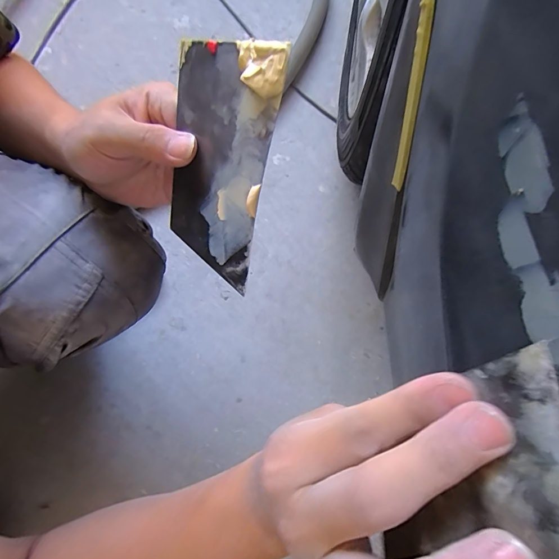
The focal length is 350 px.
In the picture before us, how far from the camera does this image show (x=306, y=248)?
630mm

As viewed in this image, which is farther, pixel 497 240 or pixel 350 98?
pixel 350 98

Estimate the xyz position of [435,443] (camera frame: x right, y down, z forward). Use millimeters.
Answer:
(53, 55, 117)

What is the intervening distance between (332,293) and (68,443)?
1.667ft

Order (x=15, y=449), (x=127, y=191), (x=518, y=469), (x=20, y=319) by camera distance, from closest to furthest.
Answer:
1. (x=518, y=469)
2. (x=20, y=319)
3. (x=127, y=191)
4. (x=15, y=449)

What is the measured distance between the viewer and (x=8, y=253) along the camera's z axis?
21.8 cm

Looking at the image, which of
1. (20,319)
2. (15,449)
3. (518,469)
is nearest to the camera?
(518,469)

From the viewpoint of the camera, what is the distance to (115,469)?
561 mm

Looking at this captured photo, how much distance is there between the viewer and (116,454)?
1.869 ft

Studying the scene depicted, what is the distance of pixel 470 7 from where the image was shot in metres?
0.127

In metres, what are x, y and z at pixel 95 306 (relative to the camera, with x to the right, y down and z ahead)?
(-0.127, 0.018, 0.239)

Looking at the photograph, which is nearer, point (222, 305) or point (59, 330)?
point (59, 330)

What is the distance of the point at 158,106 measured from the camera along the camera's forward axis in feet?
0.711

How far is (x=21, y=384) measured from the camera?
0.578m

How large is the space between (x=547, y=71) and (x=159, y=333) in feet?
1.973

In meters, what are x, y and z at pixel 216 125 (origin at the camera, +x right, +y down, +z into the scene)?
(-0.035, -0.086, 0.193)

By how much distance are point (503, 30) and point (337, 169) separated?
1.893ft

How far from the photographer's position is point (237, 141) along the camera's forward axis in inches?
7.31

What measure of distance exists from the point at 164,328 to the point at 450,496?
54.7cm

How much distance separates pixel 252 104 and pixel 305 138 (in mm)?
536

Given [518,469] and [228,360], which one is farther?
[228,360]

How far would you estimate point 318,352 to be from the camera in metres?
0.591
